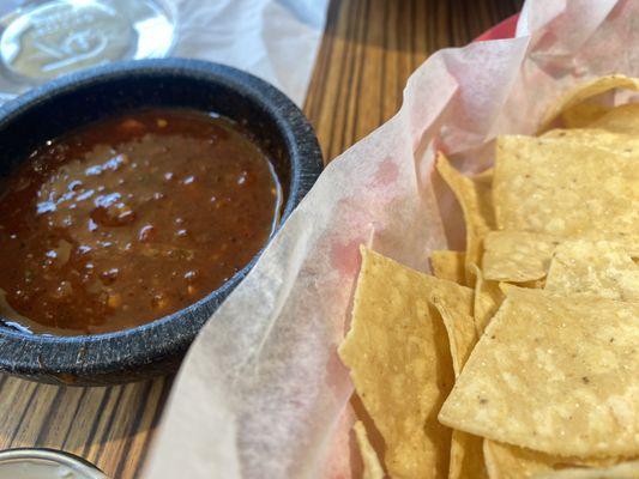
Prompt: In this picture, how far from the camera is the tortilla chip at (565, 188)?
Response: ~32.6 cm

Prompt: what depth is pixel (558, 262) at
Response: ~30.4 cm

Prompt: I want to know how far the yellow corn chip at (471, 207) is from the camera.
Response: ~33.0 cm

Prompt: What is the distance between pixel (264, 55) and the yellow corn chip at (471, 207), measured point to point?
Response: ~13.7 cm

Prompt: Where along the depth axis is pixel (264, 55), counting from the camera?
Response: ~42.4 cm

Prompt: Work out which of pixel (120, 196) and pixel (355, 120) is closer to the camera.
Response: pixel (120, 196)

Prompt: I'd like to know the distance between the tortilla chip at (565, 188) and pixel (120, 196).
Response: ~14.6 cm

